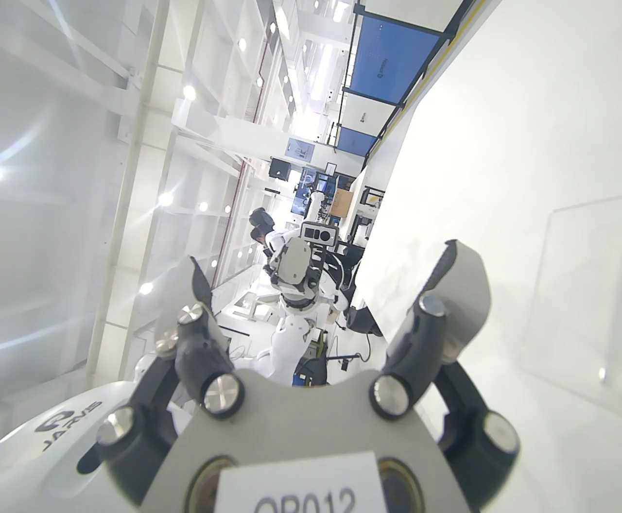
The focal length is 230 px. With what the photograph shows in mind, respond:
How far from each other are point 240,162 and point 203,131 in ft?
6.28

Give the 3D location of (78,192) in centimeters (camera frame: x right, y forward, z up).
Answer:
(-353.1, 320.8, 79.0)

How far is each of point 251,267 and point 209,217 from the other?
204.7 centimetres

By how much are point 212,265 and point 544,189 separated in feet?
24.05

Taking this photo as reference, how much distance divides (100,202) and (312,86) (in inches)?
240.53

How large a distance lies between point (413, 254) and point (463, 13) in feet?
8.68

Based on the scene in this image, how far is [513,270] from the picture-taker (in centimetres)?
19.2

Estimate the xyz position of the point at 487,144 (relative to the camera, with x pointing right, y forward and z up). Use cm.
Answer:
(21.5, 27.4, 12.5)

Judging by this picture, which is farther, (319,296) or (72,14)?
(72,14)

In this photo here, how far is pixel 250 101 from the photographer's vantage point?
6268 millimetres

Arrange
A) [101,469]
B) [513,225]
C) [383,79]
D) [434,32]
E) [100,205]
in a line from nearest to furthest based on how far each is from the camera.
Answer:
[513,225] → [101,469] → [434,32] → [383,79] → [100,205]

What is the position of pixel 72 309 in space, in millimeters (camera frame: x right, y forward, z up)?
(-4080, 3600, -1082)

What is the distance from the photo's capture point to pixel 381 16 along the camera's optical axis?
2013mm

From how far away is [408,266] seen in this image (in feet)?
1.32

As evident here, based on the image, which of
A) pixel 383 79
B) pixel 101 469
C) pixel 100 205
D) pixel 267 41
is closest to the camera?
pixel 101 469

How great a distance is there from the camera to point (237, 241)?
274.64 inches

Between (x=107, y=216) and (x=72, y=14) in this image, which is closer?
(x=72, y=14)

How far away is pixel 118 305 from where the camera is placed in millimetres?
4158

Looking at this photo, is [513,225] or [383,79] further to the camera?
[383,79]

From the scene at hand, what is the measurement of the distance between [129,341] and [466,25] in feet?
21.98

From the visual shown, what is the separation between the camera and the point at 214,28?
4595 mm

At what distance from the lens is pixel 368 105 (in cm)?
299.3

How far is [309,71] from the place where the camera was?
6.41 m
